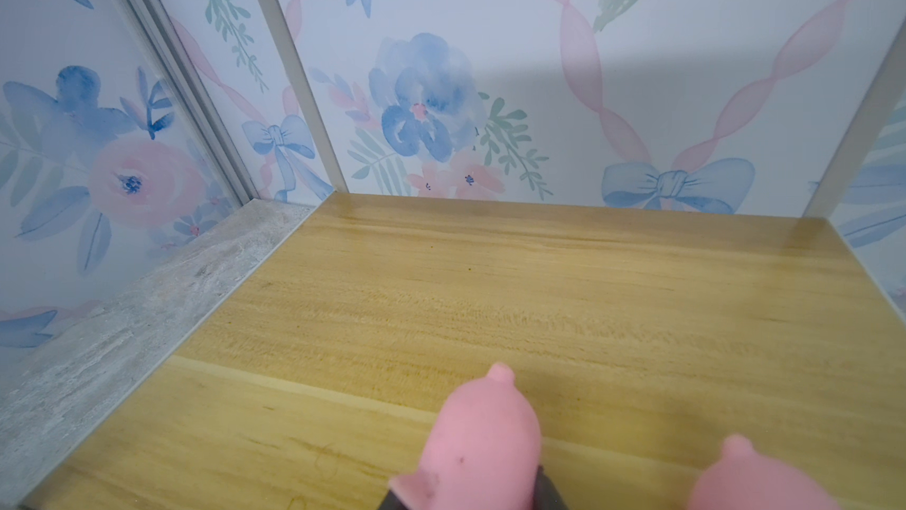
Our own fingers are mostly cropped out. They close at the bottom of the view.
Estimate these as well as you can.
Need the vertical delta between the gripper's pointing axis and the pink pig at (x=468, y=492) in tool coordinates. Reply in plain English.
15 millimetres up.
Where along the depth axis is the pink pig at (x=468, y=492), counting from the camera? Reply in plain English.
78 millimetres.
